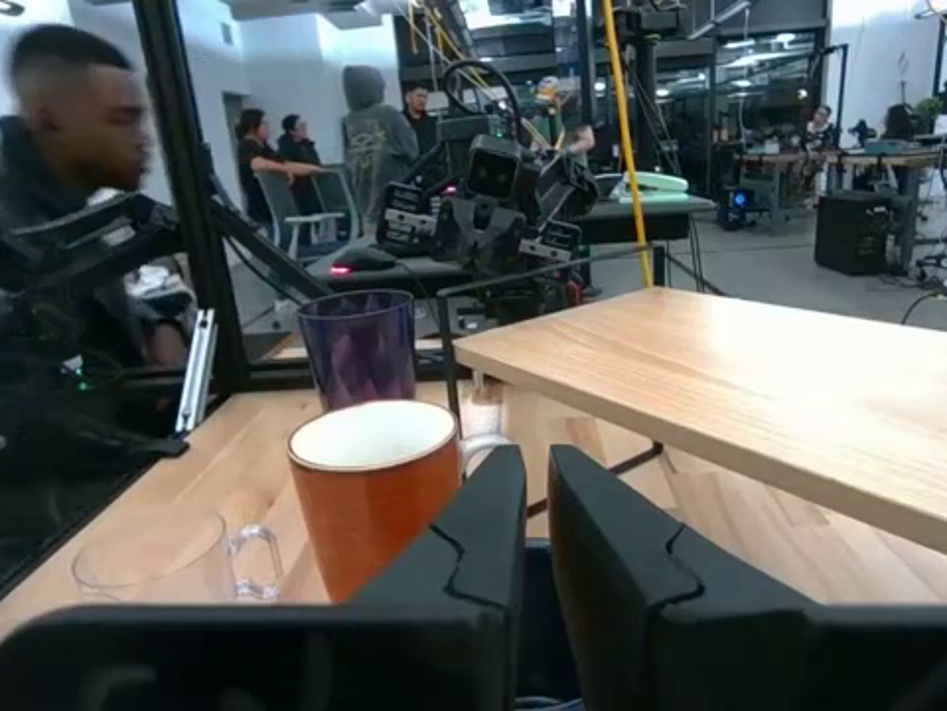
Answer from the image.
- Advance the TCP 10 centimetres along its approach direction: would it remain short of the orange mug at pixel <379, 457>?
= yep
- left or right of the gripper, the orange mug at pixel <379, 457>?
= left
